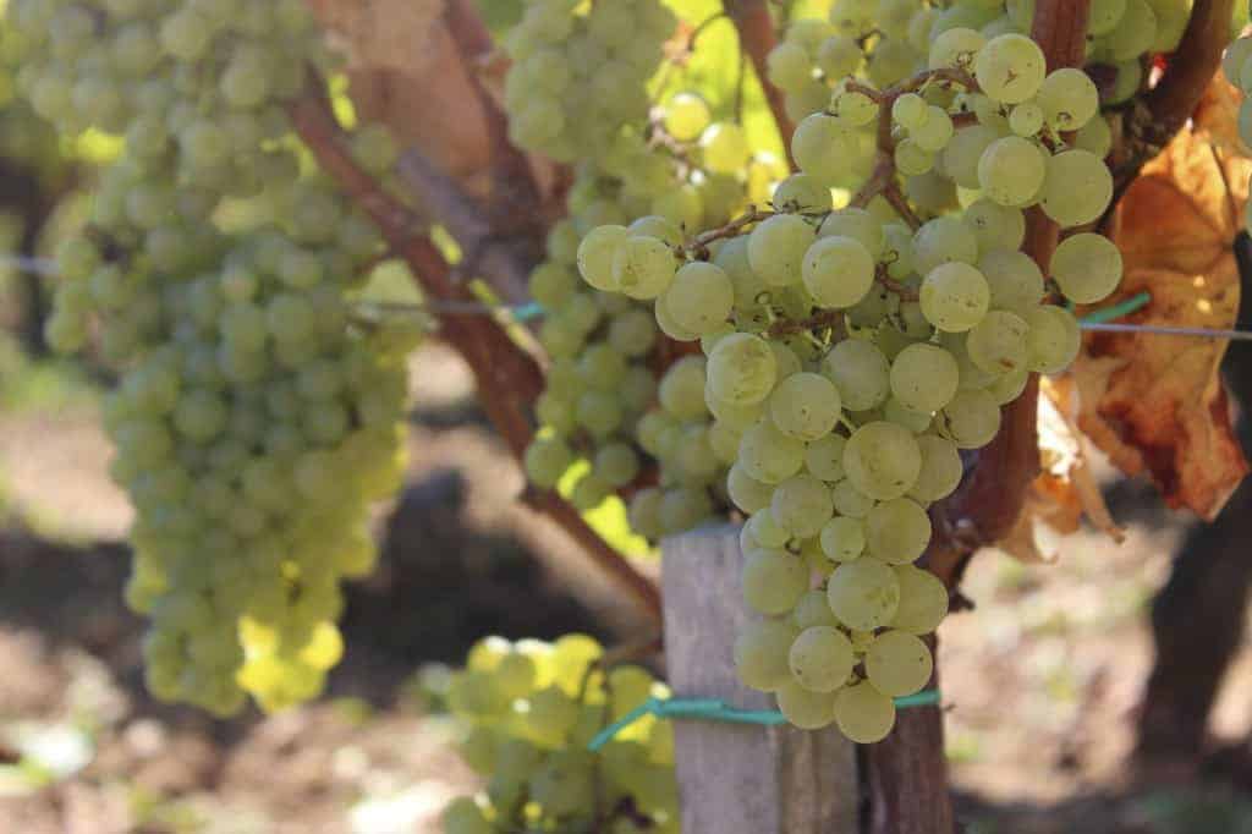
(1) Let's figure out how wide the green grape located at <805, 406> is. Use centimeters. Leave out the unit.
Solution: 1.3
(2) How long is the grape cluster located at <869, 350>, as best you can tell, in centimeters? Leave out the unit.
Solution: 13.5
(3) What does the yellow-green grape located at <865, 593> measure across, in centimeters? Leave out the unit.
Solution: 1.5
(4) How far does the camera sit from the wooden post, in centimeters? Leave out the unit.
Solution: 54.1
